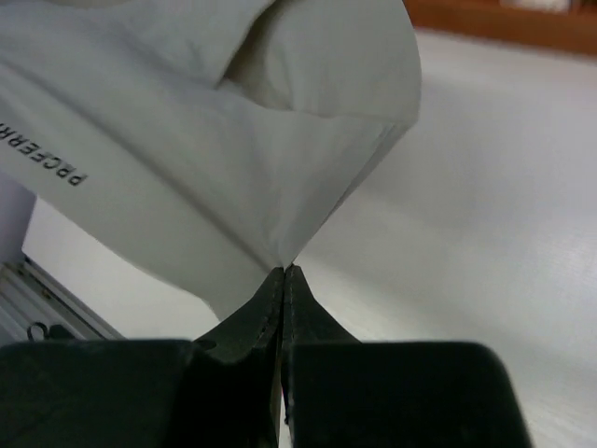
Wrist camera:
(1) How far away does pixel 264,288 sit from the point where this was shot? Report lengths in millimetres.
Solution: 115 millimetres
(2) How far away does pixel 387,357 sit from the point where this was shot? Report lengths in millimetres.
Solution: 33 millimetres
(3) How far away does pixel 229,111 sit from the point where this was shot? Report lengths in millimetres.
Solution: 246 millimetres
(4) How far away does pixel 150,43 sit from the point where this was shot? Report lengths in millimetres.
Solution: 259 millimetres
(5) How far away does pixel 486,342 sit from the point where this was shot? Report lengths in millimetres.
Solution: 292 millimetres
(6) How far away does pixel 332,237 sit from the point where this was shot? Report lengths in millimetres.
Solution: 360 millimetres
